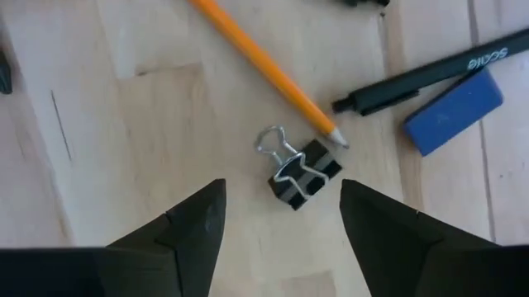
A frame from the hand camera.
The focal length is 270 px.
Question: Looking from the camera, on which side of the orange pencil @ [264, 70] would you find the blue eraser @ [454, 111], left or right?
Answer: right

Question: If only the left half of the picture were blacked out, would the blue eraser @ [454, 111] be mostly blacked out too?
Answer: no

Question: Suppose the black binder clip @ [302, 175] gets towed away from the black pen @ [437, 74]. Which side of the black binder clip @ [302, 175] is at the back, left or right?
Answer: right

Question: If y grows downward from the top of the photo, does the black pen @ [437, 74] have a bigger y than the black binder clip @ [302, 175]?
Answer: no

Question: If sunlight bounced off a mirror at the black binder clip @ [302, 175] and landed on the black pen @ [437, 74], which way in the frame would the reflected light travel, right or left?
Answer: right

